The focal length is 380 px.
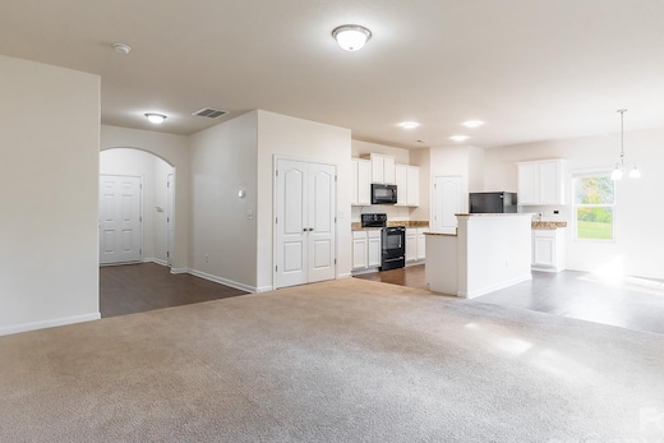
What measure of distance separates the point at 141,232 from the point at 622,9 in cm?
1000

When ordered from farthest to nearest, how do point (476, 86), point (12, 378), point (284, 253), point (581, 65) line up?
point (284, 253) > point (476, 86) > point (581, 65) > point (12, 378)

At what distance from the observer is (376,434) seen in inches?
82.6

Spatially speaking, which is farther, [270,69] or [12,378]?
[270,69]

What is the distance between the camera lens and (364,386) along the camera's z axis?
2673mm

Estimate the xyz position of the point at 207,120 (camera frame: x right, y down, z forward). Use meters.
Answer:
(-2.05, -1.69, 6.48)

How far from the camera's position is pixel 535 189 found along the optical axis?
774 centimetres

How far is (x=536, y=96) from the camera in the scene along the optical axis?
4687 millimetres

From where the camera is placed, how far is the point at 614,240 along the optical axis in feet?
22.5

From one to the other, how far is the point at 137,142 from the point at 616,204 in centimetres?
903

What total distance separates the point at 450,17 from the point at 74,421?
3669 mm

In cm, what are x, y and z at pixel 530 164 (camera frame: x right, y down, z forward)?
(427, -123, 779)

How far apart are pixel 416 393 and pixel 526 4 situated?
2.84 m

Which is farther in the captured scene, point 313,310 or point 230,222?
point 230,222

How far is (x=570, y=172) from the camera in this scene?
290 inches

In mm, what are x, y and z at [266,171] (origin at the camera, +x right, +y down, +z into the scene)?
(-976, -760, 5835)

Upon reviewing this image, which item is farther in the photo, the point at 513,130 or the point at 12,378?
the point at 513,130

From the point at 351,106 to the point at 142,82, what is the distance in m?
2.63

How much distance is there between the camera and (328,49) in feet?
11.5

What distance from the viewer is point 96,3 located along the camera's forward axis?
2874 mm

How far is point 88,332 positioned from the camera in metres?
4.06

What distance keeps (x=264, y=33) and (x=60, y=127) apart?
2606mm

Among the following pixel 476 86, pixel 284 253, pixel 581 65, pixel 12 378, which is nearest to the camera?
pixel 12 378
